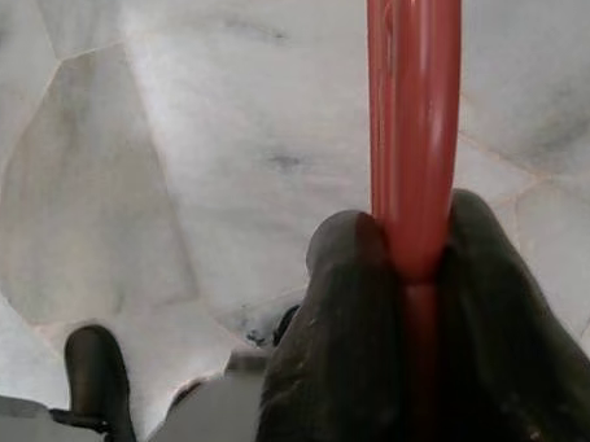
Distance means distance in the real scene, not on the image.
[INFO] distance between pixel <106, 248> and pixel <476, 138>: 18.0 inches
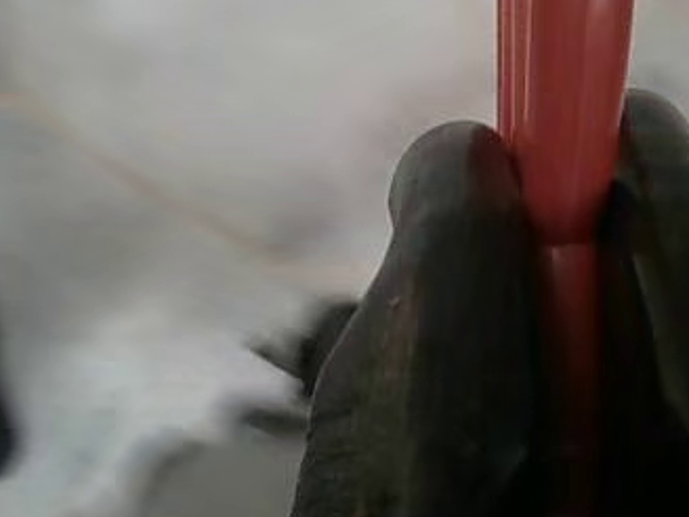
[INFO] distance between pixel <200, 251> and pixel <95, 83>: 5.5 inches
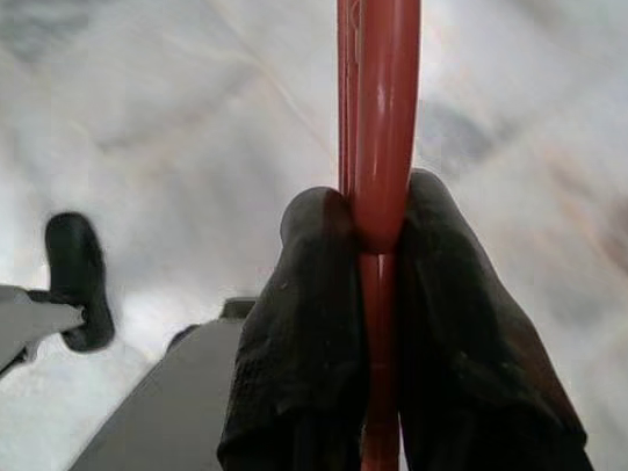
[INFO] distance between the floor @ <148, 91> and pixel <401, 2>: 25.0 inches
